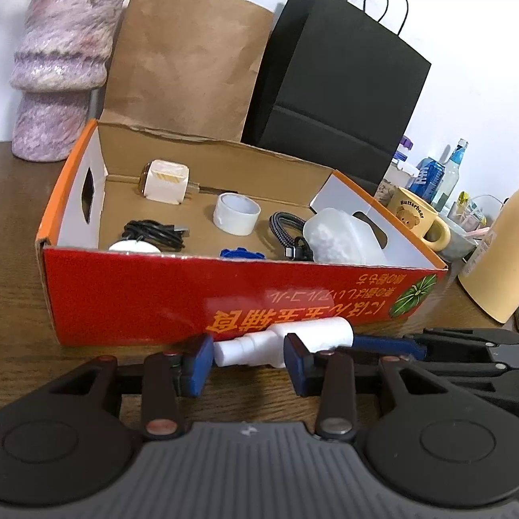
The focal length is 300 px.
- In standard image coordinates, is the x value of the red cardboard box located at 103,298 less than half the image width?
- yes
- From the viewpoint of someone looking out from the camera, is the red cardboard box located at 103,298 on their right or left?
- left
